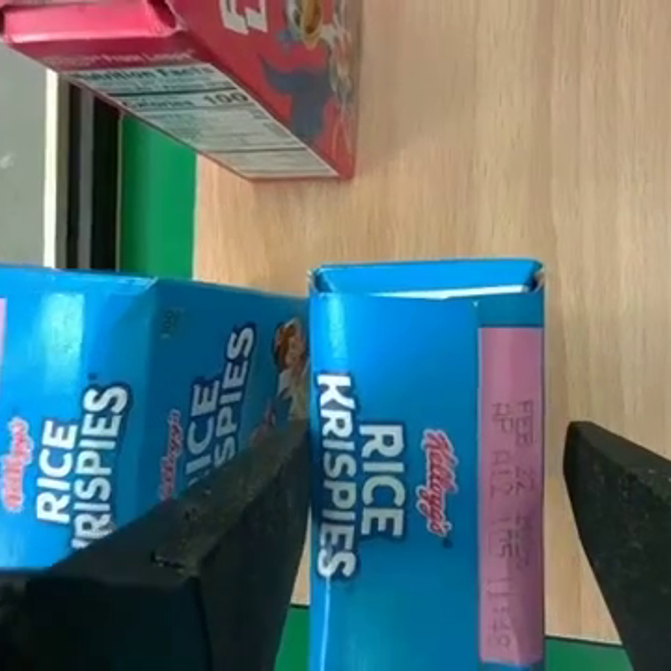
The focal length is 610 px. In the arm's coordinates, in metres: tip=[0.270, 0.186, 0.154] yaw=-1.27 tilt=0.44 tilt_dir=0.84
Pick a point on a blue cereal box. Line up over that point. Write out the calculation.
Blue cereal box: pixel (427, 325)
Going straight down, the gripper lands at: (441, 446)
Error right in the picture ≈ 0.000 m
Error up in the picture ≈ 0.022 m
Picture right, in the arm's axes = (cos(yaw), sin(yaw)) = (cos(-1.27), sin(-1.27)) = (0.296, -0.955)
Picture up, in the arm's axes = (-sin(yaw), cos(yaw)) = (0.955, 0.296)
Move = error right * picture right + error up * picture up = 0.000 * (0.296, -0.955) + 0.022 * (0.955, 0.296) = (0.021, 0.007) m
Goal = tip + move = (0.270, 0.186) + (0.021, 0.007) = (0.291, 0.193) m
Distance to move = sqrt(0.021^2 + 0.007^2) = 0.022 m
Lined up to begin with (within 0.02 m)? 0.022 >= 0.02, so no
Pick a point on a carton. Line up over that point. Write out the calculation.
Carton: pixel (228, 71)
Going straight down, the gripper lands at: (441, 446)
Error right in the picture ≈ -0.046 m
Error up in the picture ≈ 0.078 m
Picture right, in the arm's axes = (cos(yaw), sin(yaw)) = (cos(-1.27), sin(-1.27)) = (0.296, -0.955)
Picture up, in the arm's axes = (-sin(yaw), cos(yaw)) = (0.955, 0.296)
Move = error right * picture right + error up * picture up = -0.046 * (0.296, -0.955) + 0.078 * (0.955, 0.296) = (0.061, 0.067) m
Goal = tip + move = (0.270, 0.186) + (0.061, 0.067) = (0.331, 0.253) m
Distance to move = sqrt(0.061^2 + 0.067^2) = 0.091 m
Lined up to begin with (within 0.02 m)? 0.091 >= 0.02, so no
